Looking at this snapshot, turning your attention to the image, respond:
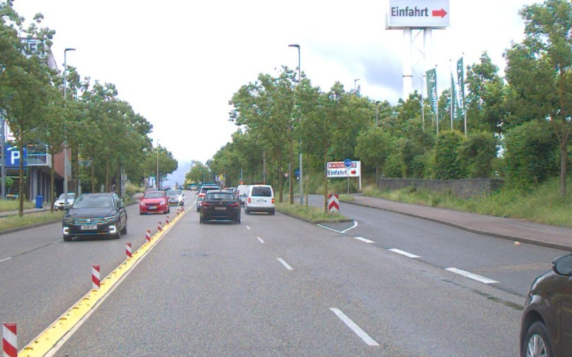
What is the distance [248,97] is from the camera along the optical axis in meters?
64.3

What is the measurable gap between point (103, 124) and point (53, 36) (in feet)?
85.5

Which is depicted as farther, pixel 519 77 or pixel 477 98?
pixel 477 98

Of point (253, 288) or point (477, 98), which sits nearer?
point (253, 288)

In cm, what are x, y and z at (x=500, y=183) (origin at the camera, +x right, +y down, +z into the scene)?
(1086, 26, 4727)

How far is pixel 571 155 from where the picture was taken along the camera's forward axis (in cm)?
3493

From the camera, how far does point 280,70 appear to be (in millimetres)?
65295

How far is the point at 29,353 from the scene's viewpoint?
25.3 feet

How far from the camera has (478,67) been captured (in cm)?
5772

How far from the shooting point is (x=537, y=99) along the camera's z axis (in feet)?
123

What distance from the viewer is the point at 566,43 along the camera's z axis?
113 feet

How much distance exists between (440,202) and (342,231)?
2028cm

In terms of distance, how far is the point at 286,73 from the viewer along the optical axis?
65.2 m

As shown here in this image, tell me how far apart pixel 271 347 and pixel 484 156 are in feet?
147

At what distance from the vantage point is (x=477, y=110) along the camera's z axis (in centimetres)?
5763

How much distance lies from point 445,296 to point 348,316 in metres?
3.02

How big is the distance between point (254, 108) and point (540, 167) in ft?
83.5

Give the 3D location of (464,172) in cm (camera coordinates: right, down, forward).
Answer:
(1138, -34, 5924)

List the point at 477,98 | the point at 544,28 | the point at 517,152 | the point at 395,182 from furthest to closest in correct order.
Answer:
the point at 395,182 > the point at 477,98 > the point at 517,152 > the point at 544,28

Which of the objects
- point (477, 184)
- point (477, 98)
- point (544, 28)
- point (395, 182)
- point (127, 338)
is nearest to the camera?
point (127, 338)

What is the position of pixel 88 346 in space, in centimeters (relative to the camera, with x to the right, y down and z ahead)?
(-196, 160, 894)

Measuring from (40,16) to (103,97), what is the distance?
27780 millimetres

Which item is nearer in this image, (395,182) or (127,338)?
(127,338)
